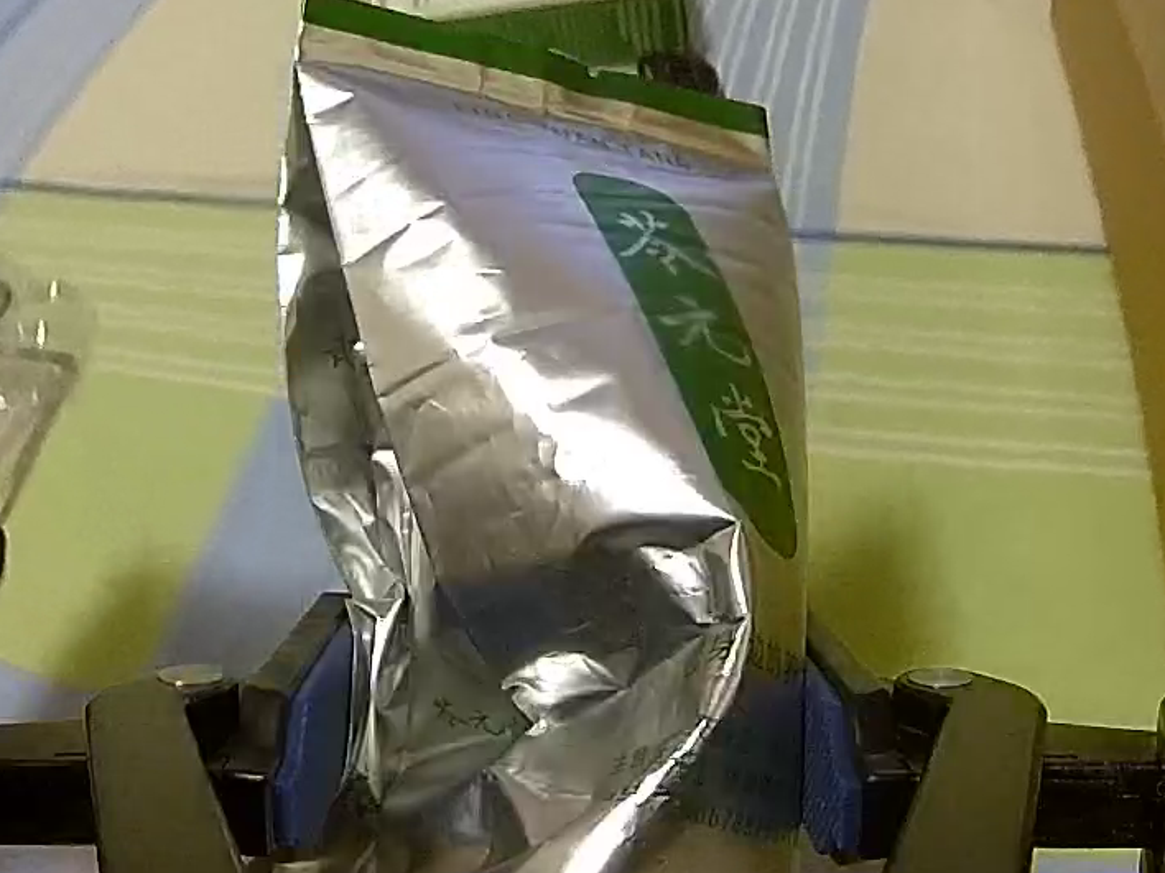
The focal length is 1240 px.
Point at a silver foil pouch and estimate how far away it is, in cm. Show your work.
Location: (542, 314)
Edge pixels: (306, 480), (802, 472)
Span in pixels = sqrt((802 - 306)**2 + (480 - 472)**2) = 496 px
Physical span ~ 5.2 cm
Depth = focal length * physical span / span in pixels = 1240 * 5.2 / 496 = 13.0 cm
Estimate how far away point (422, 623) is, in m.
0.116
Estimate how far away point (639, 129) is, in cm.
14.7
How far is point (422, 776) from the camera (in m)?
0.111
